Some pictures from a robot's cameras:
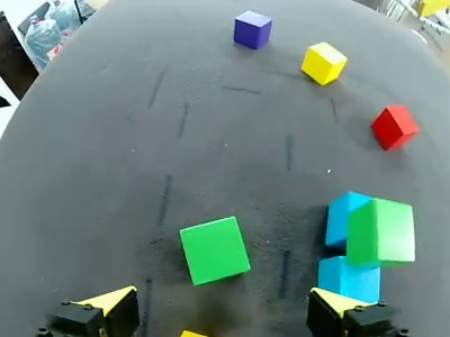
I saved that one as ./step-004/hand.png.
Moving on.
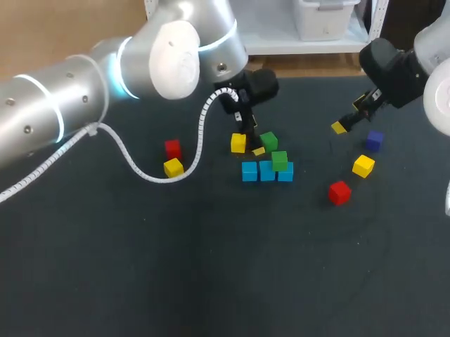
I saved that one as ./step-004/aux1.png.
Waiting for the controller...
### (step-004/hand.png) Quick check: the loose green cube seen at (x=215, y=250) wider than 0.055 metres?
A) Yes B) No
B)

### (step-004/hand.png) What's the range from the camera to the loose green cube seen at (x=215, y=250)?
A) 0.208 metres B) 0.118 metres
B)

